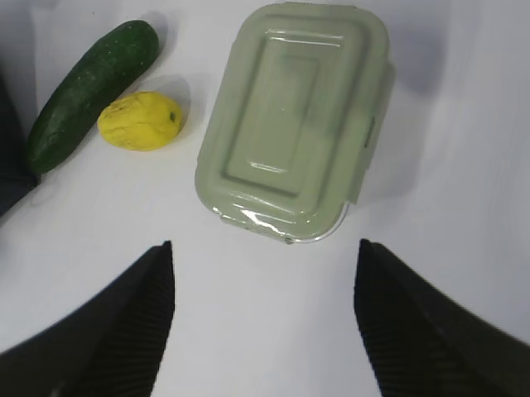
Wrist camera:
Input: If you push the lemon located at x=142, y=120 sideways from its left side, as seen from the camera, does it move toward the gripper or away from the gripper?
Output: Toward the gripper
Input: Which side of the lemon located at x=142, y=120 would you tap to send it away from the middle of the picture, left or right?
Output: Right
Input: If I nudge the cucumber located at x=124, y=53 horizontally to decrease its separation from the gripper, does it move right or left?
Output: Right
